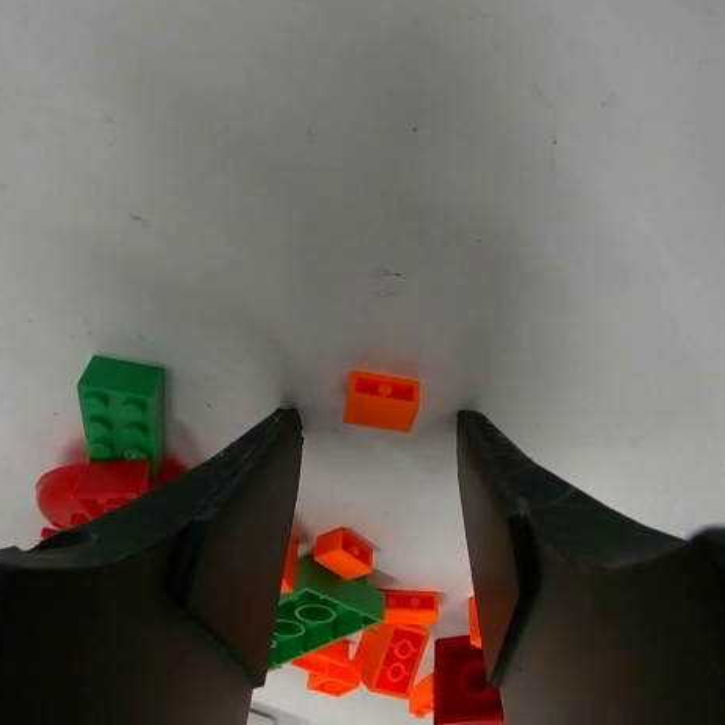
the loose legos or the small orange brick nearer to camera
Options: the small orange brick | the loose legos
the small orange brick
